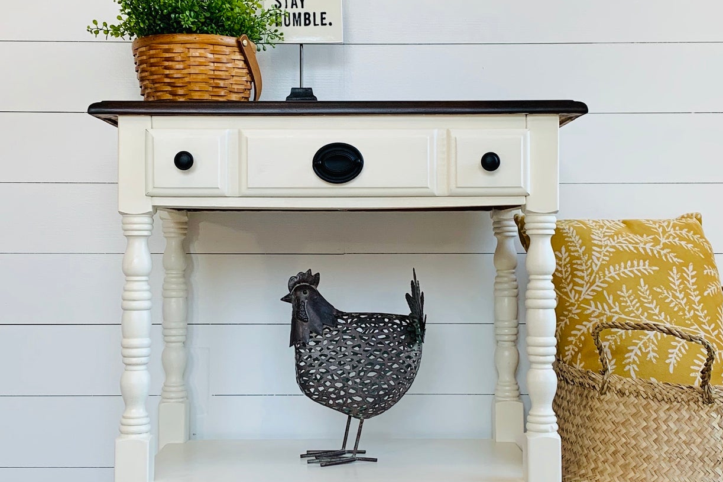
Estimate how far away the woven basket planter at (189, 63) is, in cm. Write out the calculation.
Endpoints: (134, 67), (259, 67)
Physical size ≈ 21.1 cm
Apparent size = 259 − 134 = 125 px
Focal length ≈ 810 px
Depth = focal length × physical size ÷ apparent size = 810 × 21.1 ÷ 125 = 136.7 cm
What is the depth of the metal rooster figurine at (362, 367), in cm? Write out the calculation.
Endpoints: (318, 273), (318, 463)
Physical size ≈ 32.6 cm
Apparent size = 463 − 273 = 190 px
Depth = focal length × physical size ÷ apparent size = 810 × 32.6 ÷ 190 = 139.0 cm
